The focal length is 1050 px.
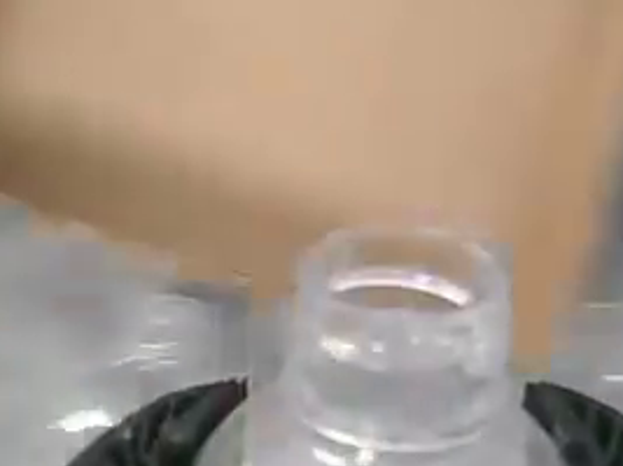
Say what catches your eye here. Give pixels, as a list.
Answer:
- clear open-necked bottle [404,327]

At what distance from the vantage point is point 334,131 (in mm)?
280

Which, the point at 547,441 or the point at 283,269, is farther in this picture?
the point at 283,269

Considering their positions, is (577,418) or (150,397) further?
(150,397)

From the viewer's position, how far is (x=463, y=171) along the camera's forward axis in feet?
0.92

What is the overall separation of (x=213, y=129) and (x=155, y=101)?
0.02 m

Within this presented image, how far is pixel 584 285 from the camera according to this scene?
0.881 ft

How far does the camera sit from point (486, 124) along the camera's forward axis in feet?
0.92

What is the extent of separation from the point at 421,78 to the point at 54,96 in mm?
95

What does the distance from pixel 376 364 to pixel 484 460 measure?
16mm

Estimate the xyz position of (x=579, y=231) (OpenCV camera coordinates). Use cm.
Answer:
(6.2, 0.0, 23.8)

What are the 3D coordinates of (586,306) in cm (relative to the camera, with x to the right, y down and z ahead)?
(7.1, 1.9, 26.7)

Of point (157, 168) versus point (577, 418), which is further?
point (157, 168)

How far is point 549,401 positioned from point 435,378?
17 millimetres

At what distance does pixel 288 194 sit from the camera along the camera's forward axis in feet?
0.91

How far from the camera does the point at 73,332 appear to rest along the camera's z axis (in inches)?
10.00

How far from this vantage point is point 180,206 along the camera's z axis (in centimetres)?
27.5

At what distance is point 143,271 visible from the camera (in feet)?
0.85
